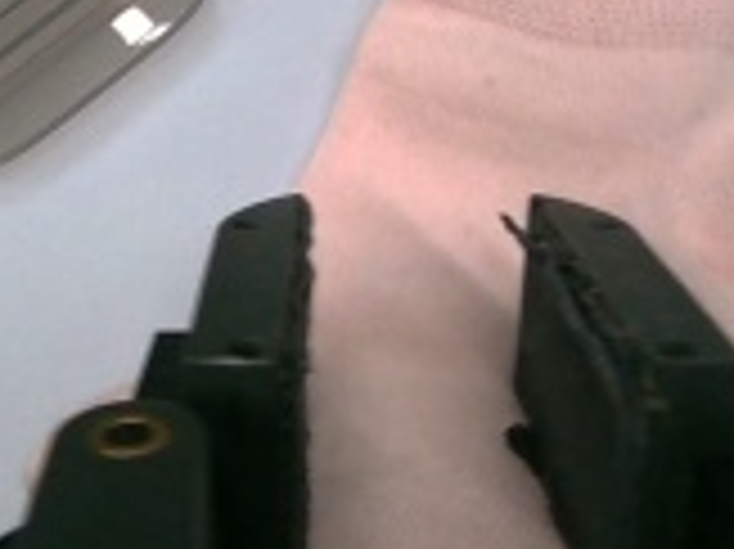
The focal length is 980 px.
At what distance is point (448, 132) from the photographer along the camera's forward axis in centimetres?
12.4

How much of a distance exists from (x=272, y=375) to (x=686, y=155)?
71 mm

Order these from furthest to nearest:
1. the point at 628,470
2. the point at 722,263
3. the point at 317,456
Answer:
the point at 722,263, the point at 317,456, the point at 628,470

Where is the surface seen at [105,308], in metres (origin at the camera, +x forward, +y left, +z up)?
(0.118, 0.032, -0.004)

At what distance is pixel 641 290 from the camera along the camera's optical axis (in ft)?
0.266

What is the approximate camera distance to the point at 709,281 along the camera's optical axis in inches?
4.39

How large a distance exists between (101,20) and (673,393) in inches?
3.78

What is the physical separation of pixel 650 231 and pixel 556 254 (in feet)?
0.112

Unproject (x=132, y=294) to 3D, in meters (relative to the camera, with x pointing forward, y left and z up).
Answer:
(0.119, 0.029, -0.002)

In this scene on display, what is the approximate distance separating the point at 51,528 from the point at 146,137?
76mm

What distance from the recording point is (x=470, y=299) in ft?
0.357

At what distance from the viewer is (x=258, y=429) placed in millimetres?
73

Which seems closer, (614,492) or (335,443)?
(614,492)

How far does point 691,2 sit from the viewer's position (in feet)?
0.425

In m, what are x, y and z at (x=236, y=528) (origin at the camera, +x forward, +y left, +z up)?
(0.074, 0.010, -0.019)

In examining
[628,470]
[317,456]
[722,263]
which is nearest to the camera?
[628,470]

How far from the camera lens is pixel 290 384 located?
0.077 meters

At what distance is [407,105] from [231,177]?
0.024 meters

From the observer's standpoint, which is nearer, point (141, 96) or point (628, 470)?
point (628, 470)

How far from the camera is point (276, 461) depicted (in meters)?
0.074

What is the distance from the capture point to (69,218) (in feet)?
0.404

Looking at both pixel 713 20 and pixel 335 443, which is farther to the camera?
pixel 713 20
